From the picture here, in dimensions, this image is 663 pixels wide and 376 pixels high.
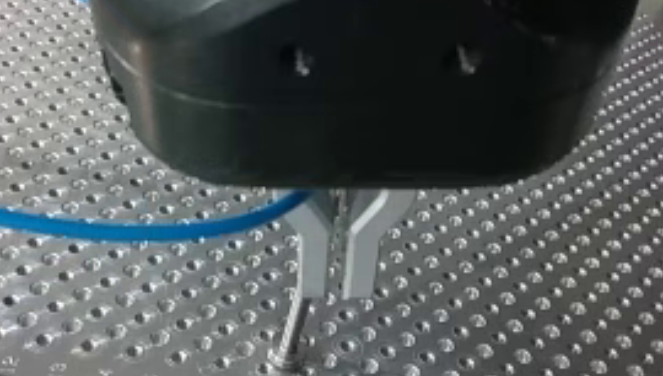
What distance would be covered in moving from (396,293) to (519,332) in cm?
6.6

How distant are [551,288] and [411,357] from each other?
10.9 cm

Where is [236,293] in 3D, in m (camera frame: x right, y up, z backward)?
(-0.047, -0.053, -0.371)

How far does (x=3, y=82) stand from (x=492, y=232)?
31.9 centimetres

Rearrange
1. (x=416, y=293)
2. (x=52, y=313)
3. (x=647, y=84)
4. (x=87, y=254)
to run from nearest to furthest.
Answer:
(x=52, y=313)
(x=87, y=254)
(x=416, y=293)
(x=647, y=84)

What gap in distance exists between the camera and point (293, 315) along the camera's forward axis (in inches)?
12.87

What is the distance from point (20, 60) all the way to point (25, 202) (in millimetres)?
147

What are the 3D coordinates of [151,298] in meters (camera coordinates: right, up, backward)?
(-0.088, -0.054, -0.355)

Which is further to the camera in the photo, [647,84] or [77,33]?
[647,84]

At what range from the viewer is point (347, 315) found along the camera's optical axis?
37.8cm

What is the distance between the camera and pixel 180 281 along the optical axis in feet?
1.207

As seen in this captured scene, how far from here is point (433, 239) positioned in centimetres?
44.0

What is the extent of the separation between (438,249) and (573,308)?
0.261 ft

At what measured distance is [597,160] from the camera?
54.9cm

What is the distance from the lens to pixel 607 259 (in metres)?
0.461

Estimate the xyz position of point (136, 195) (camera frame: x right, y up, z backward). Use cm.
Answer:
(-10.9, -0.4, -41.1)

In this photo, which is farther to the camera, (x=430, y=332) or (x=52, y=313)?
(x=430, y=332)

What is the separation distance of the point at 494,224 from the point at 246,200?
0.152m

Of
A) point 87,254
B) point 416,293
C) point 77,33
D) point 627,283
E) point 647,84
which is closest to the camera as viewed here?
point 87,254

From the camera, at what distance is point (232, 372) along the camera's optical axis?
332 mm

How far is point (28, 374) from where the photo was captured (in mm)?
307

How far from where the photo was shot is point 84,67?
0.502 m
